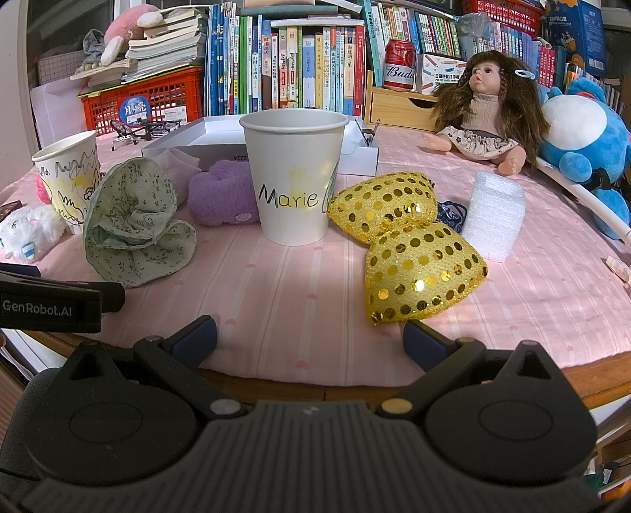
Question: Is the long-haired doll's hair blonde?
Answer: No, the doll's hair is brown.

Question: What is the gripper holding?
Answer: Nothing

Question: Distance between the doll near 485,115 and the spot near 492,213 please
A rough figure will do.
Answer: ~344 millimeters

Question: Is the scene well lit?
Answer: Yes, the scene is bright and evenly lit.

